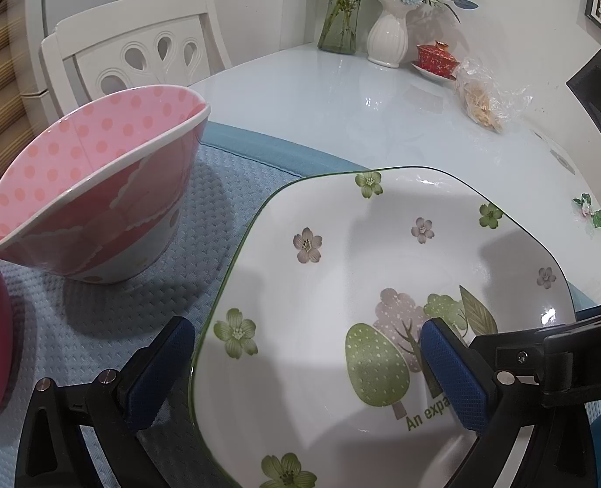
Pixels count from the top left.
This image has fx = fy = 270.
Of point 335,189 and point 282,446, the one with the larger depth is point 335,189.
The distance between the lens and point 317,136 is 228 millimetres.
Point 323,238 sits 125 millimetres from the camera.
